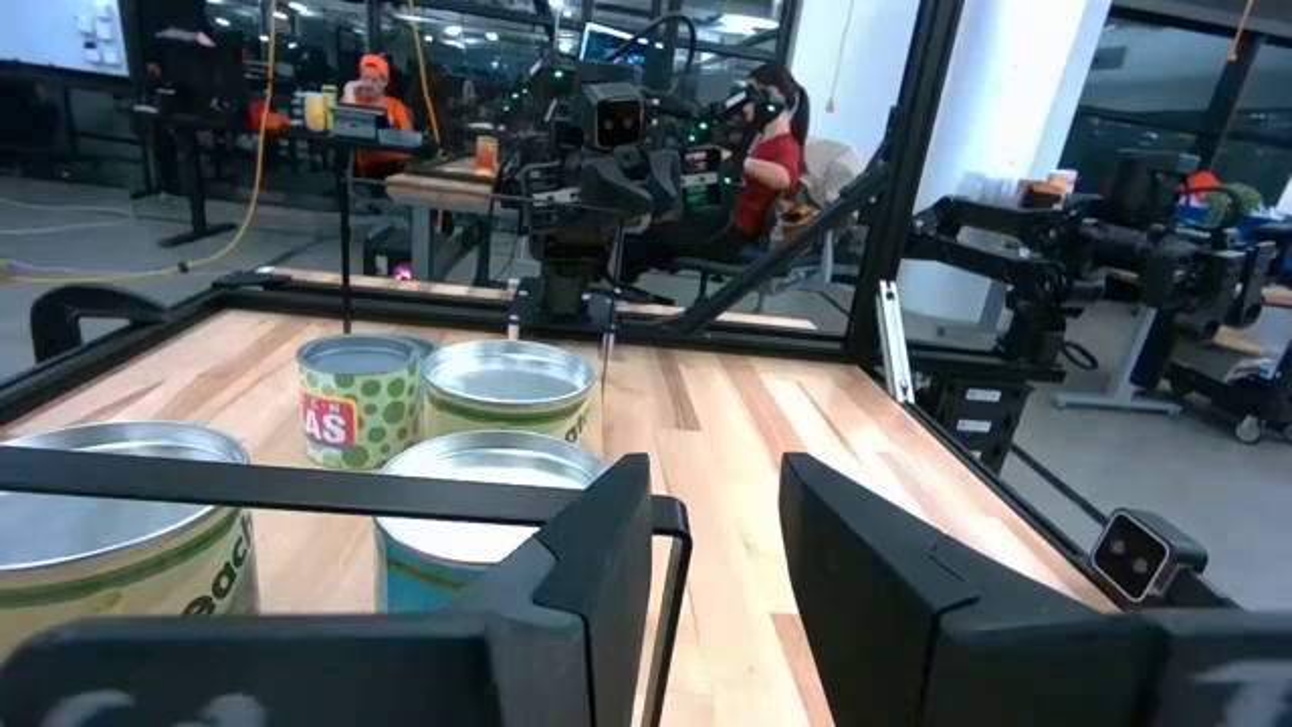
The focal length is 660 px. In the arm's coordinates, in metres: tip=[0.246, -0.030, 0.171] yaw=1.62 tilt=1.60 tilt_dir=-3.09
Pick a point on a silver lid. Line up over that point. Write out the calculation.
Silver lid: at (61, 528)
Where the gripper would land: below the picture
Gap right in the picture ≈ -0.133 m
Gap up in the picture ≈ 0.024 m
Picture right, in the arm's axes = (cos(yaw), sin(yaw)) = (cos(1.62), sin(1.62)) = (-0.049, 0.999)
Picture up, in the arm's axes = (-sin(yaw), cos(yaw)) = (-0.999, -0.049)
Move = gap right * picture right + gap up * picture up = -0.133 * (-0.049, 0.999) + 0.024 * (-0.999, -0.049) = (-0.017, -0.134) m
New position = tip + move = (0.246, -0.030) + (-0.017, -0.134) = (0.229, -0.164) m
Distance to move = sqrt((-0.017)^2 + (-0.134)^2) = 0.135 m
Already lined up (within 0.02 m)? 0.135 >= 0.02, so no
